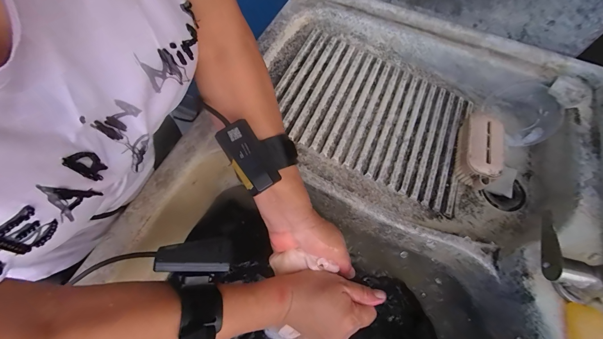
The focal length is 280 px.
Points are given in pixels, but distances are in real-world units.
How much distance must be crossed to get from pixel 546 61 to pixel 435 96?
0.183 metres

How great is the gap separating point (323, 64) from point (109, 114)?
1.271 feet

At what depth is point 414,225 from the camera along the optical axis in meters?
0.404

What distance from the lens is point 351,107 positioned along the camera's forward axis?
19.22 inches

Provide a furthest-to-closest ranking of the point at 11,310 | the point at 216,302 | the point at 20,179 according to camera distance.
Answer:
the point at 216,302
the point at 11,310
the point at 20,179

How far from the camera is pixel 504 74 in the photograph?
0.512 metres

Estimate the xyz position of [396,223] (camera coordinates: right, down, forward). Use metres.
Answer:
(0.136, 0.077, 0.405)

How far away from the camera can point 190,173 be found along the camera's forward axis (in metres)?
0.391

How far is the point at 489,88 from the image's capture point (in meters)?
0.534

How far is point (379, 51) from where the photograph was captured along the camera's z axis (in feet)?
1.846

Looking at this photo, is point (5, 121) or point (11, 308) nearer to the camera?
point (5, 121)

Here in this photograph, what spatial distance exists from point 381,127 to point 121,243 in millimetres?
407

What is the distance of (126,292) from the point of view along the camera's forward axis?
0.241 m

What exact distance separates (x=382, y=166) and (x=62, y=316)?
40.3 centimetres

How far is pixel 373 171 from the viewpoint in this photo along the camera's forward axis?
44.5 cm

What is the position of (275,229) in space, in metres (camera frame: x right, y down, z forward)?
(-0.029, 0.067, 0.316)

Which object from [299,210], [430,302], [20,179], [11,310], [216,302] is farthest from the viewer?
[430,302]

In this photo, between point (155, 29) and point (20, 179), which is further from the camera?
point (155, 29)

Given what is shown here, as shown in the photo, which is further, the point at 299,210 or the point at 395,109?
the point at 395,109

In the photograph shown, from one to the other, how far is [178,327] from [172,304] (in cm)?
1.9

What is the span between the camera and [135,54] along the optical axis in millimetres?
189

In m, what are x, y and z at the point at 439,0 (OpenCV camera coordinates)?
(0.244, -0.298, 0.502)

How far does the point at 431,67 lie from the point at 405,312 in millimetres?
442
